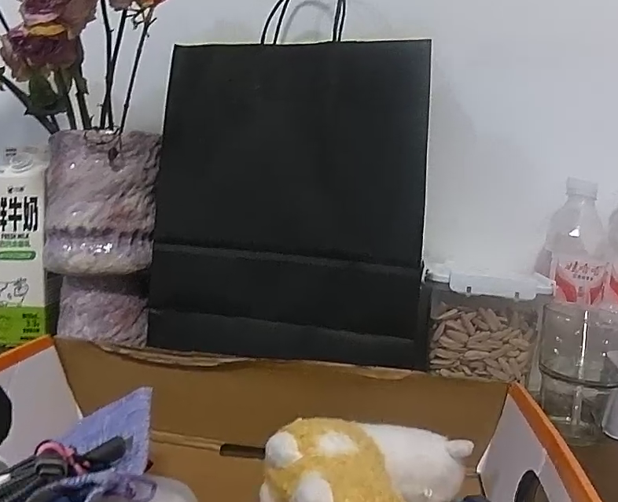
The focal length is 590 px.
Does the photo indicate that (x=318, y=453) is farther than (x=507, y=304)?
No

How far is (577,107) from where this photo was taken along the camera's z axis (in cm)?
57.4

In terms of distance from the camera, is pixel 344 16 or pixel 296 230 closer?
pixel 296 230

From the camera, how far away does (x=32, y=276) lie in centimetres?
61.4

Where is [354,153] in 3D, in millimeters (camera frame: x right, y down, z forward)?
(40, -87, 514)

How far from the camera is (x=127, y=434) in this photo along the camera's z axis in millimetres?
276

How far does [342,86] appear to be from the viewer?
20.31 inches

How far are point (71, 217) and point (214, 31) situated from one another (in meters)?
0.272

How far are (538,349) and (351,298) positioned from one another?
17.7cm

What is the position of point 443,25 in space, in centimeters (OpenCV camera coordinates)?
(14.7, -25.1, 59.8)

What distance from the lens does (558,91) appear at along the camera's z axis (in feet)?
1.895

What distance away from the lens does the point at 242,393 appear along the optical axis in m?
0.385

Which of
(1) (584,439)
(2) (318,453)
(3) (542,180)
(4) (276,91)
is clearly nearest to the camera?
(2) (318,453)

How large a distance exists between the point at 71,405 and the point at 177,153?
10.46 inches

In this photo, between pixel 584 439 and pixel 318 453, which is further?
pixel 584 439

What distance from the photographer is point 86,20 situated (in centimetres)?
49.6

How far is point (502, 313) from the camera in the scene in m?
0.499

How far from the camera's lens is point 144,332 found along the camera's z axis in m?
0.614

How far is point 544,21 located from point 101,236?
0.523 metres

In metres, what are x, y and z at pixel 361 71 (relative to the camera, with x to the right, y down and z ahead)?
(0.048, -0.162, 0.509)

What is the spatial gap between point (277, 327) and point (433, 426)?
0.205 metres

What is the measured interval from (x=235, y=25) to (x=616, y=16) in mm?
430

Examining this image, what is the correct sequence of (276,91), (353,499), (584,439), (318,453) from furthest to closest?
1. (276,91)
2. (584,439)
3. (318,453)
4. (353,499)
